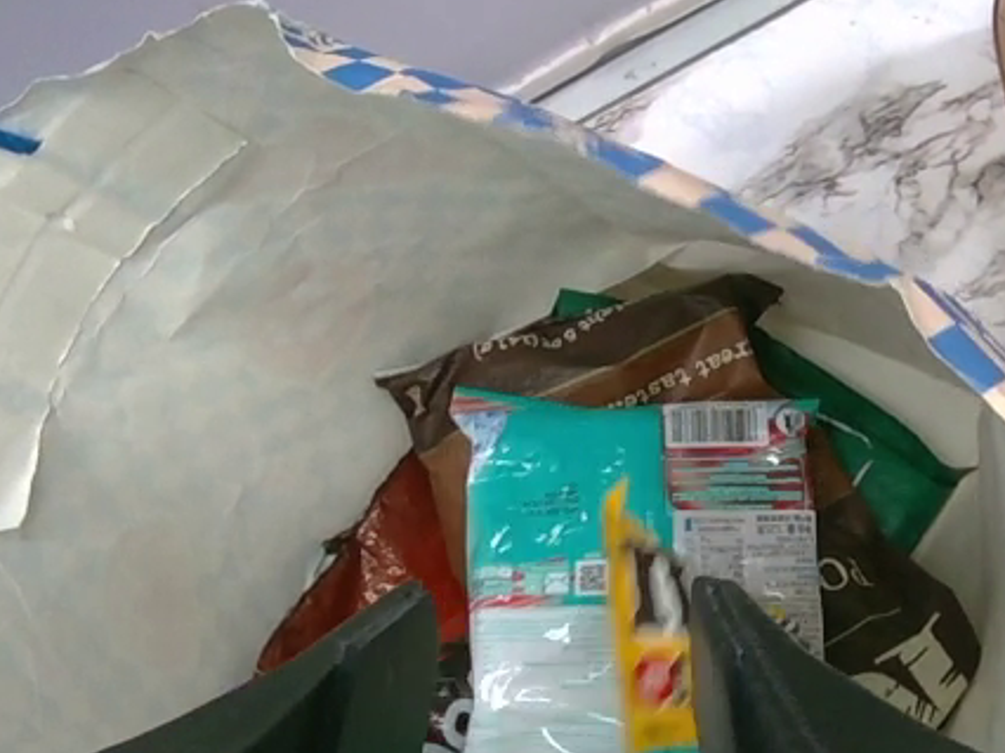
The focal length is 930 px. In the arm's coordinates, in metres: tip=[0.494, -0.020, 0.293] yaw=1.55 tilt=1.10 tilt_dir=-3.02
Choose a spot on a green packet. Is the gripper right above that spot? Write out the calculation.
Green packet: at (857, 461)
Where the gripper would land: (753, 645)
Error right in the image ≈ 0.050 m
Error up in the image ≈ 0.072 m
Image right, in the arm's axes = (cos(yaw), sin(yaw)) = (cos(1.55), sin(1.55)) = (0.021, 1.000)
Image up, in the arm's axes = (-sin(yaw), cos(yaw)) = (-1.000, 0.021)
Move = error right × image right + error up × image up = 0.050 × (0.021, 1.000) + 0.072 × (-1.000, 0.021) = (-0.071, 0.052) m
New position = tip + move = (0.494, -0.020) + (-0.071, 0.052) = (0.423, 0.032) m
Distance to move = √((-0.071)² + 0.052²) = 0.088 m
Lined up (within 0.02 m)? 0.088 ≥ 0.02, so no
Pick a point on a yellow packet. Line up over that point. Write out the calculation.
Yellow packet: at (645, 640)
Where the gripper would land: (753, 645)
Error right in the image ≈ -0.022 m
Error up in the image ≈ -0.001 m
Image right, in the arm's axes = (cos(yaw), sin(yaw)) = (cos(1.55), sin(1.55)) = (0.021, 1.000)
Image up, in the arm's axes = (-sin(yaw), cos(yaw)) = (-1.000, 0.021)
Move = error right × image right + error up × image up = -0.022 × (0.021, 1.000) + (-0.001) × (-1.000, 0.021) = (0.001, -0.022) m
New position = tip + move = (0.494, -0.020) + (0.001, -0.022) = (0.495, -0.042) m
Distance to move = √(0.001² + (-0.022)²) = 0.022 m
Lined up already (within 0.02 m)? 0.022 ≥ 0.02, so no
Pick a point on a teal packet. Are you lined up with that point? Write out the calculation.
Teal packet: at (539, 688)
Where the gripper would land: (753, 645)
Error right in the image ≈ -0.056 m
Error up in the image ≈ -0.016 m
Image right, in the arm's axes = (cos(yaw), sin(yaw)) = (cos(1.55), sin(1.55)) = (0.021, 1.000)
Image up, in the arm's axes = (-sin(yaw), cos(yaw)) = (-1.000, 0.021)
Move = error right × image right + error up × image up = -0.056 × (0.021, 1.000) + (-0.016) × (-1.000, 0.021) = (0.015, -0.056) m
New position = tip + move = (0.494, -0.020) + (0.015, -0.056) = (0.509, -0.076) m
Distance to move = √(0.015² + (-0.056)²) = 0.058 m
Lined up (within 0.02 m)? 0.058 ≥ 0.02, so no
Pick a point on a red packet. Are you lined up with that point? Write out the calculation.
Red packet: at (350, 591)
Where the gripper would land: (753, 645)
Error right in the image ≈ -0.140 m
Error up in the image ≈ 0.019 m
Image right, in the arm's axes = (cos(yaw), sin(yaw)) = (cos(1.55), sin(1.55)) = (0.021, 1.000)
Image up, in the arm's axes = (-sin(yaw), cos(yaw)) = (-1.000, 0.021)
Move = error right × image right + error up × image up = -0.140 × (0.021, 1.000) + 0.019 × (-1.000, 0.021) = (-0.022, -0.140) m
New position = tip + move = (0.494, -0.020) + (-0.022, -0.140) = (0.472, -0.160) m
Distance to move = √((-0.022)² + (-0.140)²) = 0.142 m
Lined up (within 0.02 m)? 0.142 ≥ 0.02, so no
